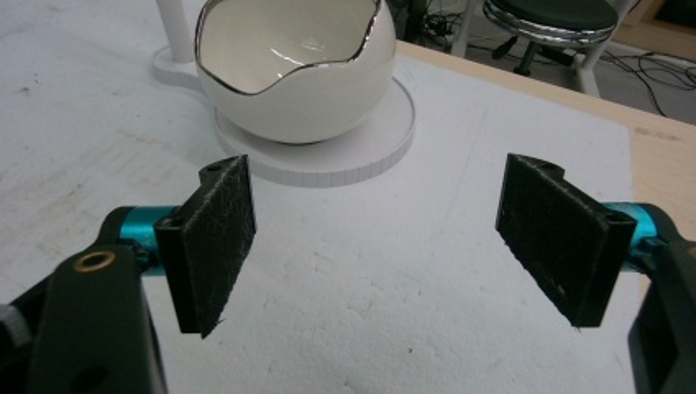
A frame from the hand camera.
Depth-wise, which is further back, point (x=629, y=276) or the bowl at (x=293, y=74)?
Point (x=629, y=276).

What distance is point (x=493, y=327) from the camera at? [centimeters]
19.4 cm.

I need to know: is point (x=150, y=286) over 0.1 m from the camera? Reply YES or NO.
YES.

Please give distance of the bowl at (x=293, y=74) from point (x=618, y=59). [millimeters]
2491 mm.

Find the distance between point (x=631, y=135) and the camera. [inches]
14.0 in.

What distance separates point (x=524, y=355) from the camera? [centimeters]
18.5 cm.

